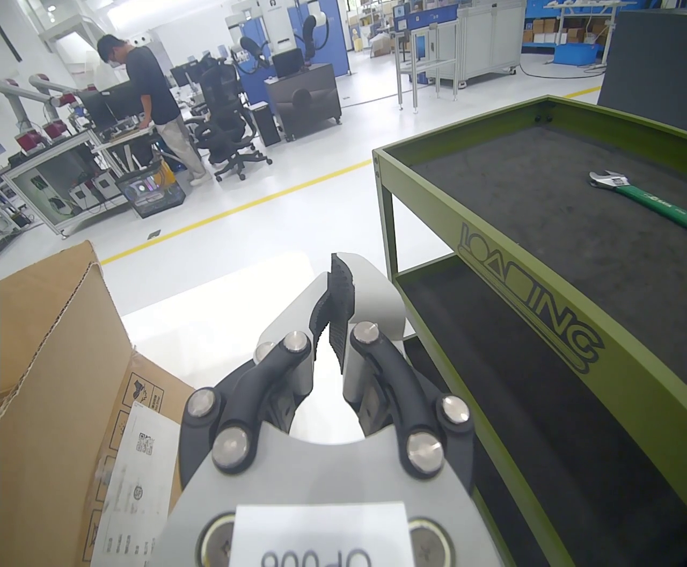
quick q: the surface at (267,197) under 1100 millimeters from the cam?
No

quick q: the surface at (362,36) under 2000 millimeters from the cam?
No

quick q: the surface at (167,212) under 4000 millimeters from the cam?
Yes

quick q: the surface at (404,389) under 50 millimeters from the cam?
No

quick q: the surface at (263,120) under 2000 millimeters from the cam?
No

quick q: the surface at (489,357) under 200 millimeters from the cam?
No

